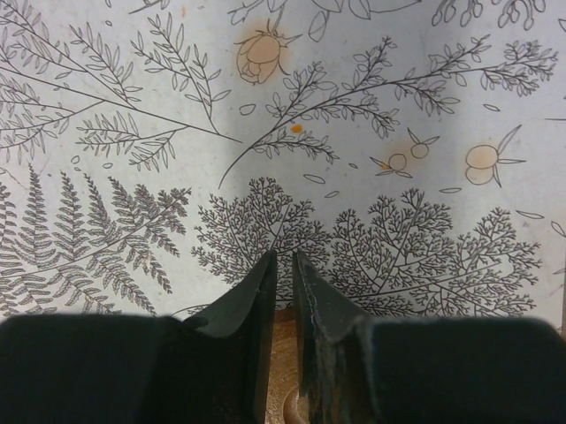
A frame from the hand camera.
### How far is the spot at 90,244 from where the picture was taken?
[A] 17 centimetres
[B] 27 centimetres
A

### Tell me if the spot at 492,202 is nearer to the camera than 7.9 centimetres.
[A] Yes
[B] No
B

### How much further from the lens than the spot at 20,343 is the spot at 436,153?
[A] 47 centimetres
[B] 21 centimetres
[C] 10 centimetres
C

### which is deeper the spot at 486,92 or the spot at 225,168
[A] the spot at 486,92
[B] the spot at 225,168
B

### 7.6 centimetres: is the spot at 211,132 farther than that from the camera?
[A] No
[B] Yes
B

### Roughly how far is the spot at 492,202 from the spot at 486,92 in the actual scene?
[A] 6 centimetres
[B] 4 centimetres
B

